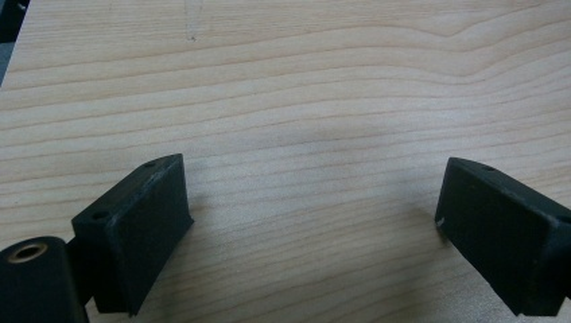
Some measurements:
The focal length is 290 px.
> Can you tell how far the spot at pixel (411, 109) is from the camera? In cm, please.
In this image, the depth of the spot at pixel (411, 109) is roughly 12.1 cm.
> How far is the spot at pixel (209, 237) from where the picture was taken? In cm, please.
The camera is separated from the spot at pixel (209, 237) by 9.8 cm.
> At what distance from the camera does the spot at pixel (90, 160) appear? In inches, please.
From where the picture was taken, the spot at pixel (90, 160) is about 4.3 in away.
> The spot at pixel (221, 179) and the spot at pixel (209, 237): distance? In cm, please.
The vector from the spot at pixel (221, 179) to the spot at pixel (209, 237) has a length of 2.1 cm.
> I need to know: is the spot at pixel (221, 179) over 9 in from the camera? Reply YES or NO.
NO.
